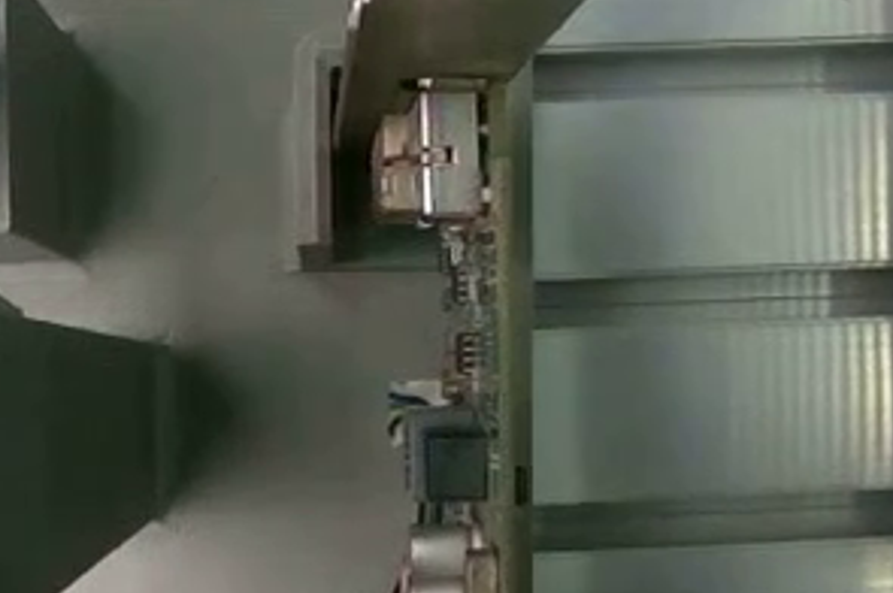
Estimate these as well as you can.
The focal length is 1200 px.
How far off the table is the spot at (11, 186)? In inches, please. 1.5 inches
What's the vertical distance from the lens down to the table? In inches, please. 8.1 inches
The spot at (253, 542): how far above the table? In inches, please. 0.0 inches
